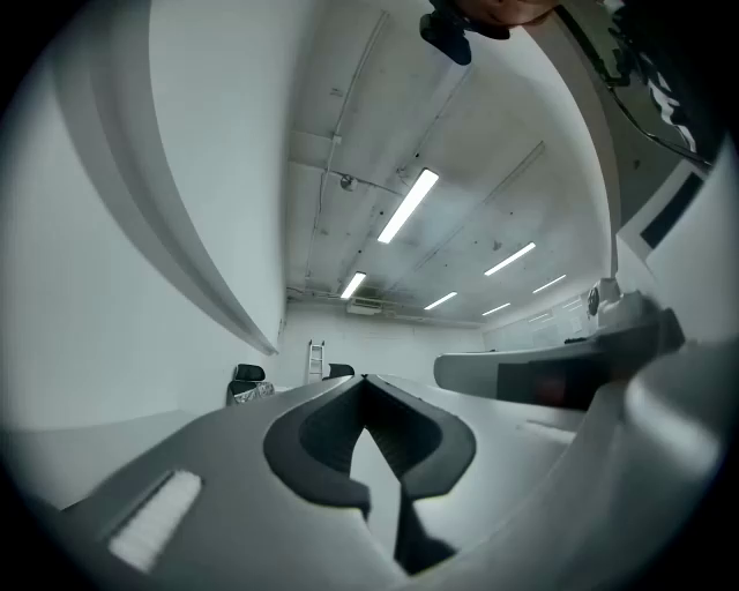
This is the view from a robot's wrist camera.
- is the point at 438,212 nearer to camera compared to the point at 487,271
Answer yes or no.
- Yes.
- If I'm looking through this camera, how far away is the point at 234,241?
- ~0.91 metres.
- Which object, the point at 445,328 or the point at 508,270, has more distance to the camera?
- The point at 445,328.
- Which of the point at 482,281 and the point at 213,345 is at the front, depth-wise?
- The point at 213,345.
